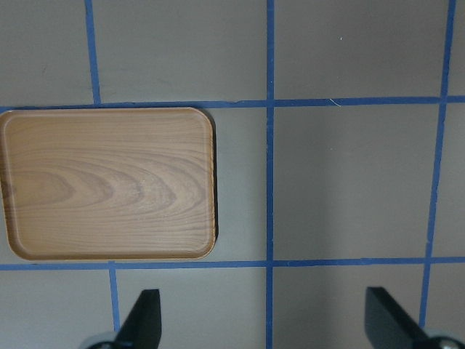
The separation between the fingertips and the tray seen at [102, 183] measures 39.3 centimeters.
